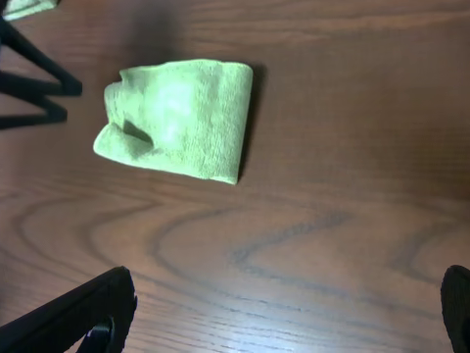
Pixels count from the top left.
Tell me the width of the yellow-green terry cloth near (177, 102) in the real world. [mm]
107mm.

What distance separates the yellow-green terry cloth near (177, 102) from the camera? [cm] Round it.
30cm.

